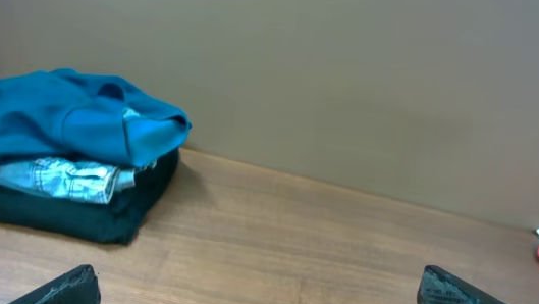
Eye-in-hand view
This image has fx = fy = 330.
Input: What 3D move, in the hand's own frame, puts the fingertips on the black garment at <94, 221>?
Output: Shift 0.190 m to the left, 0.150 m down and 0.236 m forward.
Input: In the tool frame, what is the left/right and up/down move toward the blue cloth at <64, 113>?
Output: In the gripper frame, pointing the fingers straight at the blue cloth at <64, 113> calls for a shift of 0.241 m to the left and 0.048 m down.
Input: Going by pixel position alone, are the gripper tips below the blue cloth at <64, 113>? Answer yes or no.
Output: Yes.
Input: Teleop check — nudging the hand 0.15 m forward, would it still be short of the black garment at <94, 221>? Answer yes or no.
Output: yes
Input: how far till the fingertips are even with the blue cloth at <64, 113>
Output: 0.317 m in the pointing direction.
